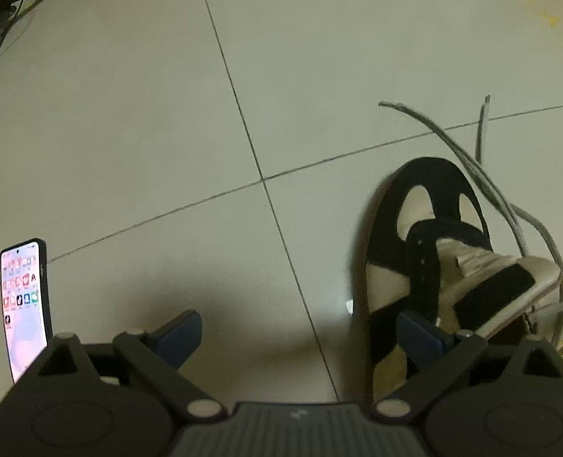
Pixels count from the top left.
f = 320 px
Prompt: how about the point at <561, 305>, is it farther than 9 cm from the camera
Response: yes

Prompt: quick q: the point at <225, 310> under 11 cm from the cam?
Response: no

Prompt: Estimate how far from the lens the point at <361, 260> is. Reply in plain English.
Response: Maybe 25.1 cm.

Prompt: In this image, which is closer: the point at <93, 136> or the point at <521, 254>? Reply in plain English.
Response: The point at <521, 254>, I think.

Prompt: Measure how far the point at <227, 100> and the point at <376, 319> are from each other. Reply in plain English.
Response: About 23.9 cm, straight-line.

